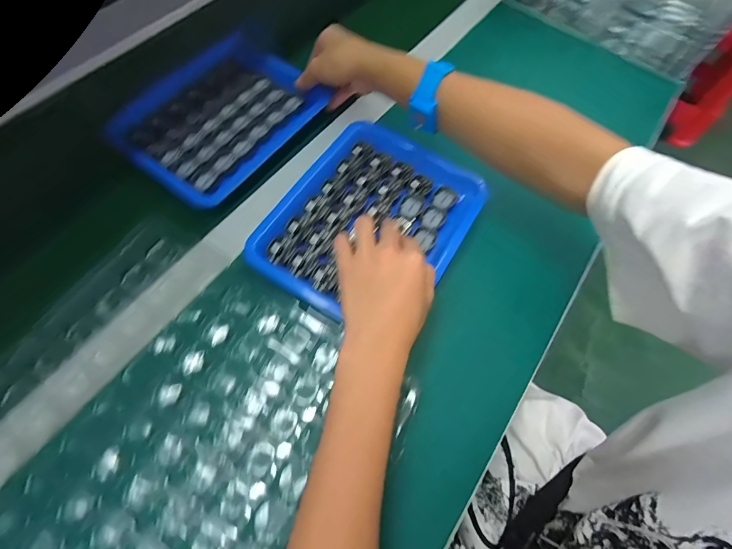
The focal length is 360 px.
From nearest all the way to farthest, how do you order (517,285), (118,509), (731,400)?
(731,400)
(118,509)
(517,285)

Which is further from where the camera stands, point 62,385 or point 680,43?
point 680,43

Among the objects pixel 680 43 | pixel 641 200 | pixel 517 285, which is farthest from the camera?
pixel 680 43

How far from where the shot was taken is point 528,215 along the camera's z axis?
418 millimetres

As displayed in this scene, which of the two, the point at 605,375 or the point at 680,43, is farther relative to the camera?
the point at 605,375

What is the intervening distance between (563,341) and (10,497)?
3.833 ft

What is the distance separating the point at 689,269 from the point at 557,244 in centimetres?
20.5

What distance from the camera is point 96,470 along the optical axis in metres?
0.282

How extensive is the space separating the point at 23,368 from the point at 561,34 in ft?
2.598

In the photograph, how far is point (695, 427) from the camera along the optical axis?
8.81 inches

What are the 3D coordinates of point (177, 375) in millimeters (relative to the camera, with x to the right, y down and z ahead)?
(-162, 87, 311)

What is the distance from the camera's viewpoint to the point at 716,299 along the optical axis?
21.1 cm

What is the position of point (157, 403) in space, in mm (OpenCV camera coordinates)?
(-171, 106, 297)

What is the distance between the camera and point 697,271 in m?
0.215

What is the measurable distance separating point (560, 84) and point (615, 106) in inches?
3.83

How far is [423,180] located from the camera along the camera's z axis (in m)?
0.403

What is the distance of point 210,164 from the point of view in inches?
16.06

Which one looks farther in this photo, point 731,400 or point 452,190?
point 452,190

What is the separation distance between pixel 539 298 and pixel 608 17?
1.414ft

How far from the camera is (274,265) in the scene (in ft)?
1.124

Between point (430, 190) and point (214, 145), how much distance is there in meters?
0.254

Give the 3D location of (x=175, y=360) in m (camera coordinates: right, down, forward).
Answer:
(-0.167, 0.076, 0.318)

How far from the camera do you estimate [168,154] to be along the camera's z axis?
1.353ft
